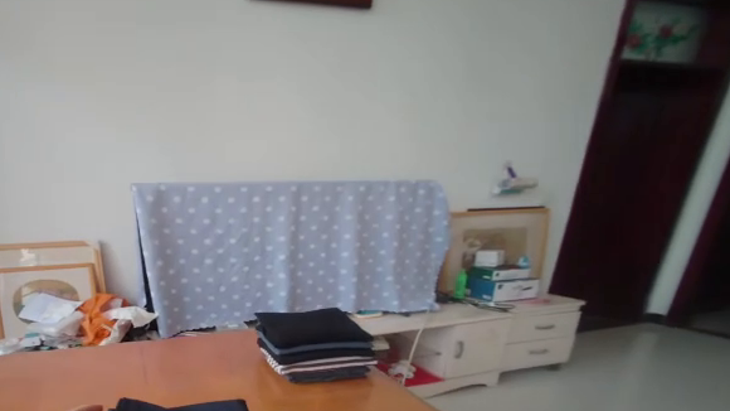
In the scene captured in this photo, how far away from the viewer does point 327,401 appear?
0.601 meters

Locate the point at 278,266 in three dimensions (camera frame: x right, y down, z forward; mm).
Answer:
(-314, 299, 1547)

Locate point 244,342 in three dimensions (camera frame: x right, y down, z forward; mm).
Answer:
(-250, 400, 826)

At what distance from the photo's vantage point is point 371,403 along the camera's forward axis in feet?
2.025

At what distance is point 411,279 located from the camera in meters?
1.988

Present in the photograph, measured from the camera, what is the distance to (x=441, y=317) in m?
1.939

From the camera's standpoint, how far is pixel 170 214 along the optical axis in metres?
1.310

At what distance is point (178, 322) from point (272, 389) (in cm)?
88.5

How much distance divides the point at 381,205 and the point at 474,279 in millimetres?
858

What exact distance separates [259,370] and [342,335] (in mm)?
192

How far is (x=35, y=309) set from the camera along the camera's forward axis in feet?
3.864

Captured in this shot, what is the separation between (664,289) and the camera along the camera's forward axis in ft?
11.608

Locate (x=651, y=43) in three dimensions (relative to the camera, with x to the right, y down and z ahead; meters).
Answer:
(1.299, -0.978, 2.961)

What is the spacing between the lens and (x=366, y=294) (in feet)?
5.961

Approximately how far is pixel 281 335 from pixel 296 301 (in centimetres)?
99.2

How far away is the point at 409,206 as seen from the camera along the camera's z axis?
75.79 inches
